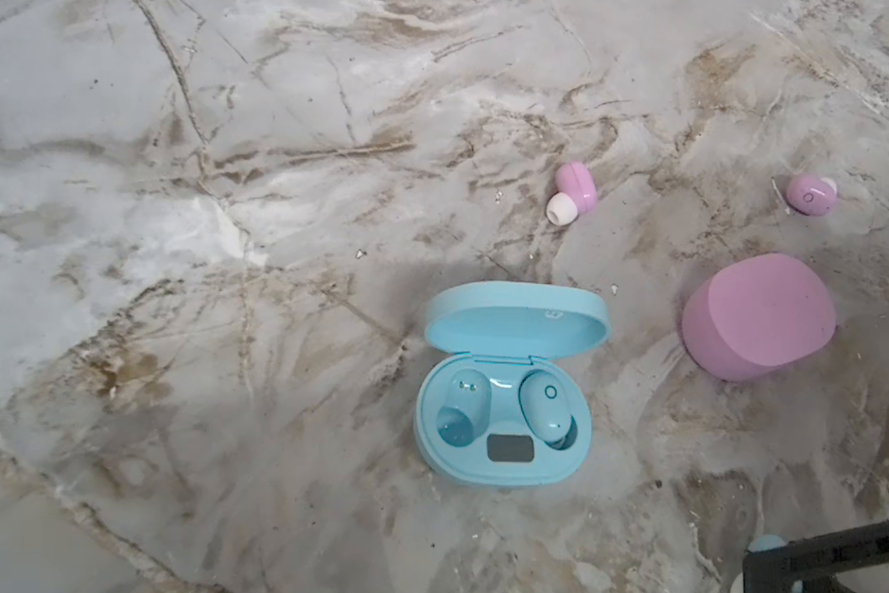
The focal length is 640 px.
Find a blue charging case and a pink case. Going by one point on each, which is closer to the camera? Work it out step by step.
Blue charging case: pixel (505, 326), depth ≈ 20.9 cm
Pink case: pixel (758, 319), depth ≈ 23.8 cm
Depths: 20.9 < 23.8
Closer to the camera: blue charging case
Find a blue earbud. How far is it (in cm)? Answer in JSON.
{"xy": [543, 397], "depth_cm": 20.6}
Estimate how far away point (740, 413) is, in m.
0.25
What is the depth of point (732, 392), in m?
0.25
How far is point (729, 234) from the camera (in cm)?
28.7
